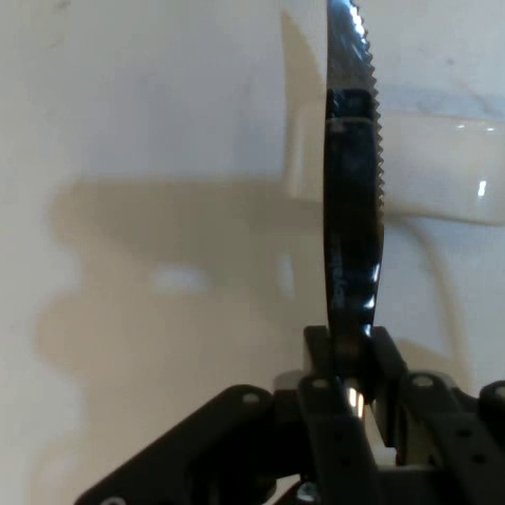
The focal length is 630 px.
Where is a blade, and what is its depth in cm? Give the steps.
Position in the image: (352, 162)
Opposite edges: (324, 191), (382, 191)
Span in pixels = 382 - 324 = 58 px
Real span ~ 1.5 cm
Depth = focal length * real span / span in pixels = 630 * 1.5 / 58 = 16.3 cm
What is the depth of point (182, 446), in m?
0.115
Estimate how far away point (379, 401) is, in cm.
15.4
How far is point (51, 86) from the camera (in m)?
0.226
